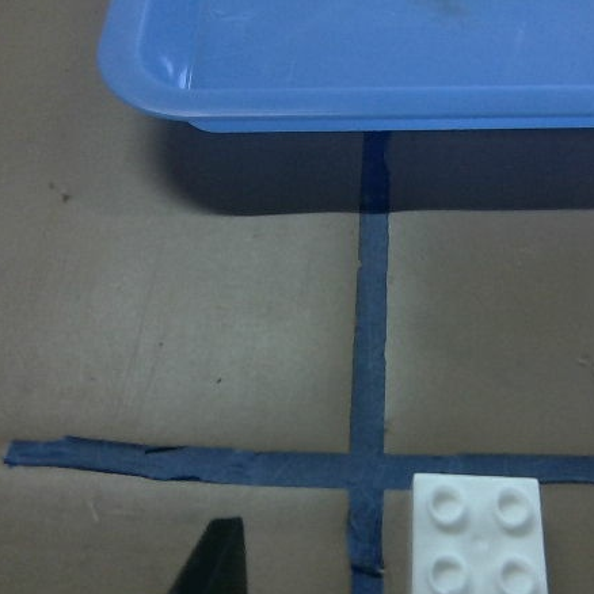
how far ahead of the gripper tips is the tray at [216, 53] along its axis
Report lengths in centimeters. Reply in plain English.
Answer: Counting only the direction the gripper points, the tray at [216, 53] is ahead of the jaw tips by 11.9 cm.
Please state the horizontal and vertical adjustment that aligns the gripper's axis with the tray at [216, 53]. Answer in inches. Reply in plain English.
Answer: The sideways and vertical offset from the gripper's axis to the tray at [216, 53] is 3.3 in left and 5.9 in up.
